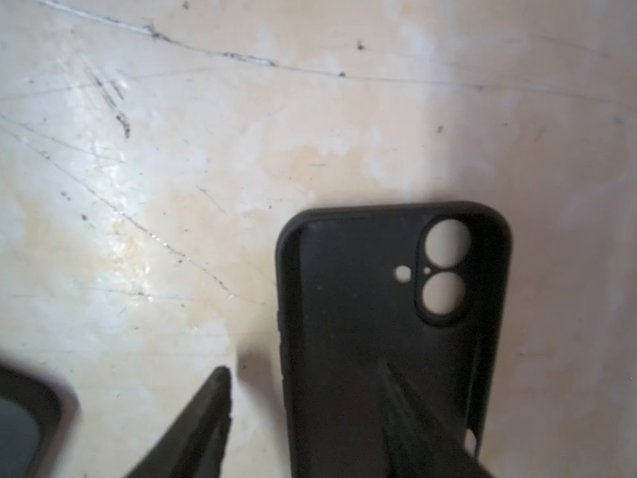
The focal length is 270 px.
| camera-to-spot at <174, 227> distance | 87 mm |
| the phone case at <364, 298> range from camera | 99 mm |
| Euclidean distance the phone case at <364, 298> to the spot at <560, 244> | 73 mm |
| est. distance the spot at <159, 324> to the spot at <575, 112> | 155 mm |
